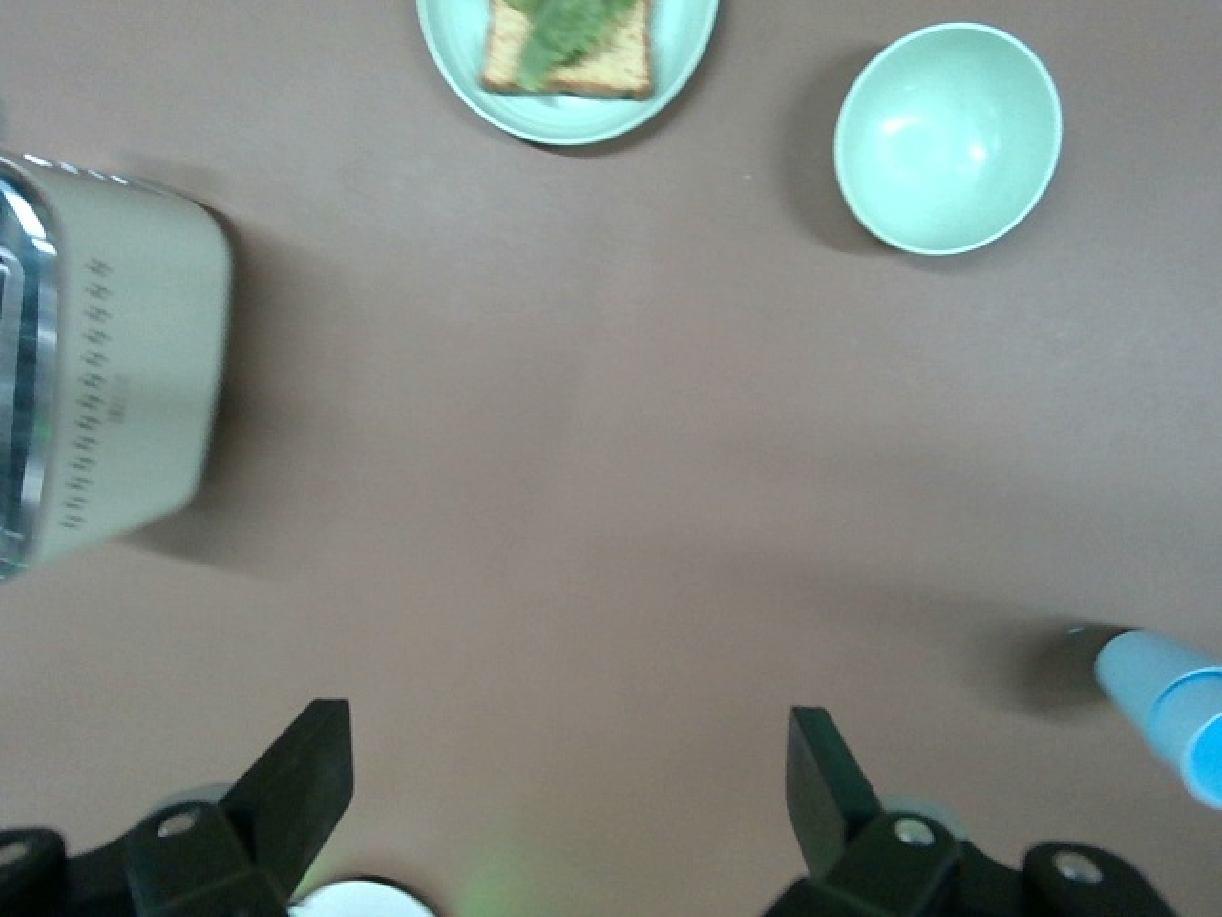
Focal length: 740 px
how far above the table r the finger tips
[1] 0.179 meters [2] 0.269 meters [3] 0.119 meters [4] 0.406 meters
4
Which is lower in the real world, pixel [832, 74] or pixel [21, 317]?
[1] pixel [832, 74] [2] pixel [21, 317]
1
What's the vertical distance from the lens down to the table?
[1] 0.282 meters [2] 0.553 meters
2
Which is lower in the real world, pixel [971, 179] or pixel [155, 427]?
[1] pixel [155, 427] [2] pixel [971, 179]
2
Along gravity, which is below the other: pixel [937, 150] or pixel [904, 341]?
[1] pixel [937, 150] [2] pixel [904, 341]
2
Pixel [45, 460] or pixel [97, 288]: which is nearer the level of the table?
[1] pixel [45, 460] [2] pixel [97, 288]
2
